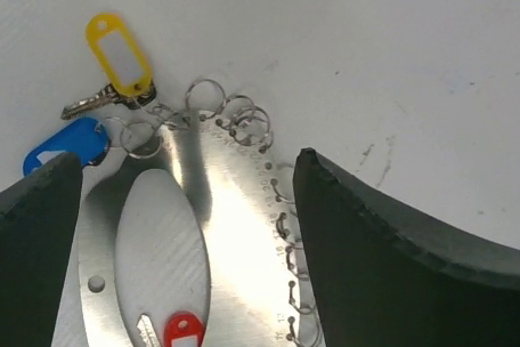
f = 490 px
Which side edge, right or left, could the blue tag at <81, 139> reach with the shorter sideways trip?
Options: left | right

left

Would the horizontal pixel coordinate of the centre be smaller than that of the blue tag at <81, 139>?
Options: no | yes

no

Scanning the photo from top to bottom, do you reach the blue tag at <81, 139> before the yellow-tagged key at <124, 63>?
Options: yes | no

no

